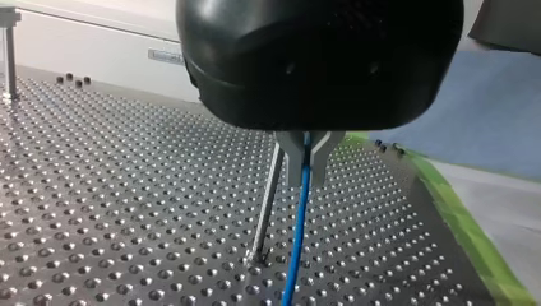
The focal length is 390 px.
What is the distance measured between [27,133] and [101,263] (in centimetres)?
23.8

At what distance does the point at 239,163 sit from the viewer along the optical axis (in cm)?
46.3

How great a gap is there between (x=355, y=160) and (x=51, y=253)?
40.9 cm

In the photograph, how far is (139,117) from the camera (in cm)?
53.6

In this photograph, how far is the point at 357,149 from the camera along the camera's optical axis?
0.609m

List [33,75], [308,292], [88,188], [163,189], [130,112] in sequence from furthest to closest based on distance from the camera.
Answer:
[33,75] > [130,112] > [163,189] > [88,188] > [308,292]

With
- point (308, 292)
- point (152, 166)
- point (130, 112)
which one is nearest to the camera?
point (308, 292)

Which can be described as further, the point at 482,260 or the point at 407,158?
the point at 407,158

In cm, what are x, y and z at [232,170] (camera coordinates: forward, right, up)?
(44.0, -4.8, -0.6)

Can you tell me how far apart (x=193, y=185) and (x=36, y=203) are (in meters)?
0.134

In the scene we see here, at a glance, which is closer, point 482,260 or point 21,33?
point 482,260

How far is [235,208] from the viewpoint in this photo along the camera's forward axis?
0.364m

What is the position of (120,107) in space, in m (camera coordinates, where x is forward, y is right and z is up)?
(0.556, -0.220, 0.082)

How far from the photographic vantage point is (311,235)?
34.8 cm

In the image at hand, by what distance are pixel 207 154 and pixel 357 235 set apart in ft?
0.669

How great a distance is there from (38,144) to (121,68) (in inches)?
29.73

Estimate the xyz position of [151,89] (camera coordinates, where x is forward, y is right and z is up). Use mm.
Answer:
(1108, -353, 215)

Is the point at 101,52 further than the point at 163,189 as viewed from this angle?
Yes

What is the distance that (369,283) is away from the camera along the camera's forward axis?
30.3cm

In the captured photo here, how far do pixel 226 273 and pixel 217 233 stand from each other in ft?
0.159

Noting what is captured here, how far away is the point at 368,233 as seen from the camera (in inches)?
14.63

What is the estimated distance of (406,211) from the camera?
0.439 metres

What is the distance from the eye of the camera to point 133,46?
3.485 ft
